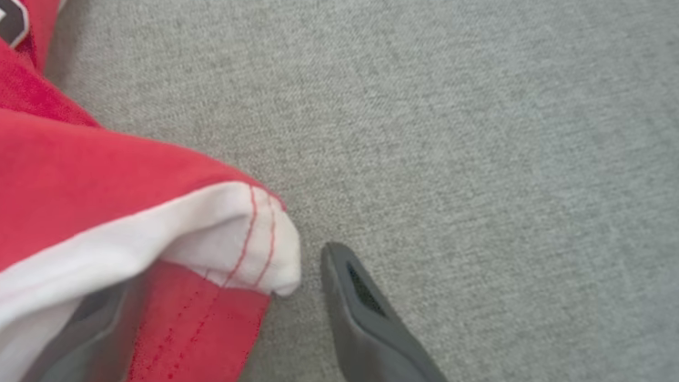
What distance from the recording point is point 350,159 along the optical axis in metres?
0.127

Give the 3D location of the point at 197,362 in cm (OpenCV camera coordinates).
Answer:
(-3.3, 4.0, 9.8)

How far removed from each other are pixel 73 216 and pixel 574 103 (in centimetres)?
13.5

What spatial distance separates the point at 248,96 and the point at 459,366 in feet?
0.300

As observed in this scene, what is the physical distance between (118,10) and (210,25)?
3.3 centimetres

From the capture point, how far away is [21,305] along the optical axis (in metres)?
0.073

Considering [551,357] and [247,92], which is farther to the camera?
[247,92]

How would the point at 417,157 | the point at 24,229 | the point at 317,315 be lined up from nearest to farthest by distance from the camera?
the point at 24,229 < the point at 317,315 < the point at 417,157

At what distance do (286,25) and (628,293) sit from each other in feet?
0.388

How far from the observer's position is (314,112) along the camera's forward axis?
0.132m

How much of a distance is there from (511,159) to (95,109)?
0.119m

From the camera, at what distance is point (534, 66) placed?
14.6 centimetres

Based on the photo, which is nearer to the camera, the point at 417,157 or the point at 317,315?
the point at 317,315

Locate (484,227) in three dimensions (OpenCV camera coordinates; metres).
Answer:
(0.036, 0.010, 0.122)

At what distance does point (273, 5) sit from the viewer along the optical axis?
14.9cm

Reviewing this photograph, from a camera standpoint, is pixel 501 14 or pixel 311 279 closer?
pixel 311 279

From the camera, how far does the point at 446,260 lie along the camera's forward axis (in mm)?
117

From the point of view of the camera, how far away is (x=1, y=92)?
0.307ft

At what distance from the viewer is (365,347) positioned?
0.272 feet

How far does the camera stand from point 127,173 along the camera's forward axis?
87 millimetres

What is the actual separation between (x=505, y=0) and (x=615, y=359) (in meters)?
0.109

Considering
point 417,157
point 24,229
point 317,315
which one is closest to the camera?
point 24,229

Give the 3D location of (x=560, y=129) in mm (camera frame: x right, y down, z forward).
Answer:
(59, -16, 137)
